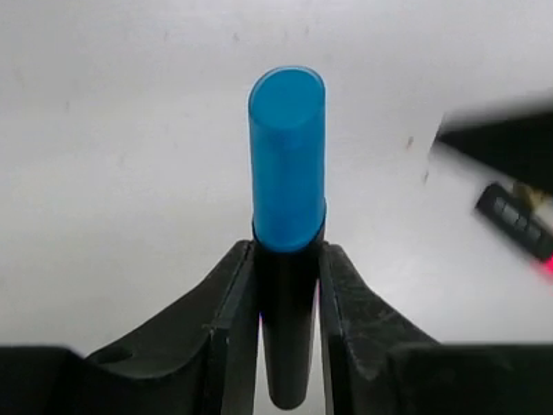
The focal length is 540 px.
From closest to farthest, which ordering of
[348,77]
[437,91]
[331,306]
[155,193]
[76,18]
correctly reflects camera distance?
1. [331,306]
2. [76,18]
3. [155,193]
4. [348,77]
5. [437,91]

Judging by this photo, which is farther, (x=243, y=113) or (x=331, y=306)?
(x=243, y=113)

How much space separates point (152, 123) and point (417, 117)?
0.169 meters

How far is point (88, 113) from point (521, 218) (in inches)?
11.53

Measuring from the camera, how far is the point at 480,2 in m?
0.353

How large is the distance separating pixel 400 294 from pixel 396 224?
5.0cm

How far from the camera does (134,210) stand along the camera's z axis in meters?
0.303

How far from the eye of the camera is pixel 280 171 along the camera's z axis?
0.355 feet

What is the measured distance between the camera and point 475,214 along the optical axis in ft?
1.239

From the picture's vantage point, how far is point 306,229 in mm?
119

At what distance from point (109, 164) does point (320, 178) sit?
0.207 m

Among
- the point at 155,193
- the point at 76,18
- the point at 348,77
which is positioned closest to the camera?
the point at 76,18

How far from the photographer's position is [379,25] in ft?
1.089

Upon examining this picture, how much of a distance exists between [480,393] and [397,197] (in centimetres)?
33.1

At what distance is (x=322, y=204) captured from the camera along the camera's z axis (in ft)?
0.393

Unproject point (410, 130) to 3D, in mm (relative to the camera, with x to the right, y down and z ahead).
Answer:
(88, -51, 350)

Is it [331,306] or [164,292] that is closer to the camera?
[331,306]

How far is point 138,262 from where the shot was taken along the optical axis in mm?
309

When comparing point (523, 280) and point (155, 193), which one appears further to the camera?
point (523, 280)

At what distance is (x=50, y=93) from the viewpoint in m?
0.281

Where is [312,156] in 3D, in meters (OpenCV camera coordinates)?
(0.007, -0.010, 0.108)

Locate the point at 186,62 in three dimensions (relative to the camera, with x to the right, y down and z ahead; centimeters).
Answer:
(-4.9, -8.0, 30.0)

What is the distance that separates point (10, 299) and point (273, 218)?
0.746 ft
